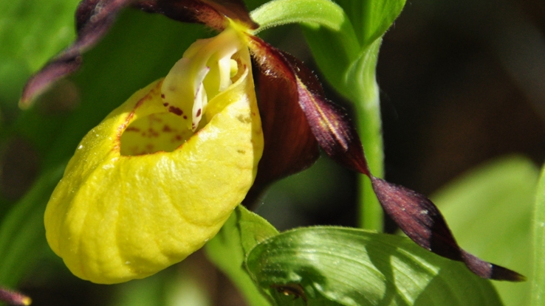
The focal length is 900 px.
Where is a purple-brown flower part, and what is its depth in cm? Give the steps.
Pixel: (339, 142)
Edge pixels: (253, 57), (516, 281)
Size in the image = √((516 − 253)² + (281 − 57)²) = 345 px
Real size ≈ 4.7 cm
Distance = focal length × real size / size in the image = 900 × 4.7 / 345 = 12.3 cm
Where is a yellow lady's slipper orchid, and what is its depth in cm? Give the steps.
Pixel: (198, 134)
Edge pixels: (28, 85), (519, 278)
Size in the image = √((519 − 28)² + (278 − 85)²) = 528 px
Real size ≈ 6.9 cm
Distance = focal length × real size / size in the image = 900 × 6.9 / 528 = 11.8 cm
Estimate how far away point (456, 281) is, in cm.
11.9
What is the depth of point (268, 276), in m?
0.113
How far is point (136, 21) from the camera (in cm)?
14.8
